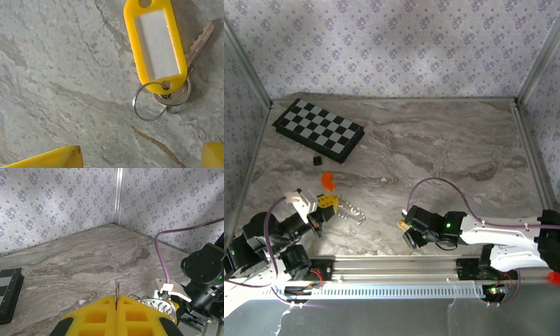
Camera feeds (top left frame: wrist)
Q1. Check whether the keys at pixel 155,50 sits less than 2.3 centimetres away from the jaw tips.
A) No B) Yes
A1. A

